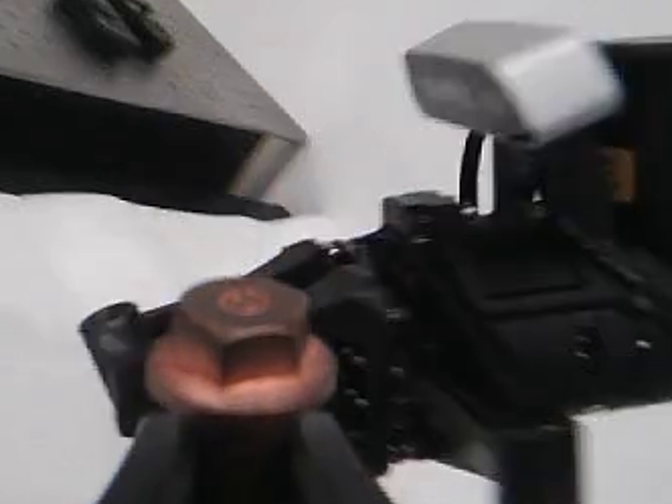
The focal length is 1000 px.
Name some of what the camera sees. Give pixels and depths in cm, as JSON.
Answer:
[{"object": "bolt", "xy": [239, 351], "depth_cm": 9.8}]

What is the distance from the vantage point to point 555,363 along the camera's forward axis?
0.272m

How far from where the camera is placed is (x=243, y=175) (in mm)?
932

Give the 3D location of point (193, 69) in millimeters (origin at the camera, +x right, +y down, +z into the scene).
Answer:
(-131, -169, 910)

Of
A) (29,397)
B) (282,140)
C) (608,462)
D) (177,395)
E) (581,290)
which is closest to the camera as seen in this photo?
(177,395)

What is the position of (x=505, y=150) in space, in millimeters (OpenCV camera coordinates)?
(51, -31, 311)

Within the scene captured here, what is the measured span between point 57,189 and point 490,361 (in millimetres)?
517

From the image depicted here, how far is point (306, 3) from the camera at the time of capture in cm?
98.2

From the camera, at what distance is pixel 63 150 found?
733 mm

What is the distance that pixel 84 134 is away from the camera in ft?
2.417

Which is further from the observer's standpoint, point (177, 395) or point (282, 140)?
point (282, 140)

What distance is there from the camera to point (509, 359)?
10.31 inches

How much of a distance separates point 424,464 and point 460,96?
48.5cm

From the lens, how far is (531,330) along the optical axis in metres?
0.273

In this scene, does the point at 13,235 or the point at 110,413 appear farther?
the point at 13,235

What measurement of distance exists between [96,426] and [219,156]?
0.410 metres

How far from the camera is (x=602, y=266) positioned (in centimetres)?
28.8

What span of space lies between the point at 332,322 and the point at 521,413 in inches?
2.04
